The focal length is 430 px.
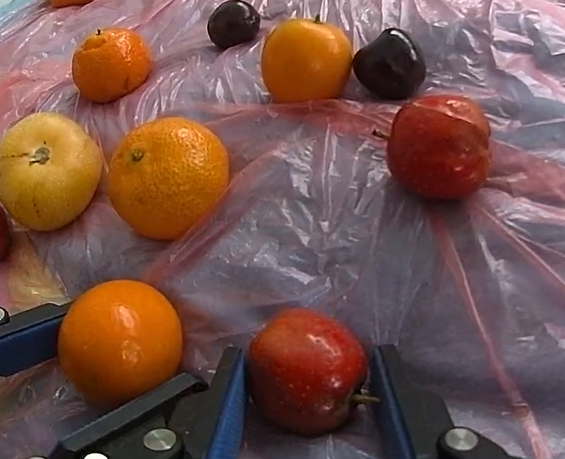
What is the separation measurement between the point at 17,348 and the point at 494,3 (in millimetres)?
247

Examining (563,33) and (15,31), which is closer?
(563,33)

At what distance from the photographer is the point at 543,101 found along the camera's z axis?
139 millimetres

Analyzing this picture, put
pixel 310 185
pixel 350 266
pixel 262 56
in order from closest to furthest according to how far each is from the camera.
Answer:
1. pixel 350 266
2. pixel 310 185
3. pixel 262 56

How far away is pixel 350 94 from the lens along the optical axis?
0.167m

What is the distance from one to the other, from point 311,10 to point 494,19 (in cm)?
9.7

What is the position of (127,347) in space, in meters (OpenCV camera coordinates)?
(-0.042, 0.032, 0.108)

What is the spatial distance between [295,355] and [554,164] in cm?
10.8

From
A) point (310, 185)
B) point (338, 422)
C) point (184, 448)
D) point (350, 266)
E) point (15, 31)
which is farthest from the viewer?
point (15, 31)

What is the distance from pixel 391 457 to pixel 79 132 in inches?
6.59

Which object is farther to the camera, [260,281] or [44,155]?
[44,155]

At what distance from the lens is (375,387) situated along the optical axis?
0.099 meters

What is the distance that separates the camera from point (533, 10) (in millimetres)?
163

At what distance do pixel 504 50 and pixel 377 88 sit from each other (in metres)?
0.061

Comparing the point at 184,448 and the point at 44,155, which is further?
the point at 44,155

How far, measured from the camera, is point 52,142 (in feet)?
0.526

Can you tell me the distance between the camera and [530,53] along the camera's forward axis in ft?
0.496

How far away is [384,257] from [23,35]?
1.273 ft

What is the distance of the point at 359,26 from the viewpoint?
0.617ft

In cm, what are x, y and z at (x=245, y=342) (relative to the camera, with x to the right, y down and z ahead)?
(-1.1, 3.2, 11.8)

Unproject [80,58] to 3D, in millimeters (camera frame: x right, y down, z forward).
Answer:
(-111, -93, 202)

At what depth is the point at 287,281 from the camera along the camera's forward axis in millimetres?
127

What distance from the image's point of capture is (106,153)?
186 mm
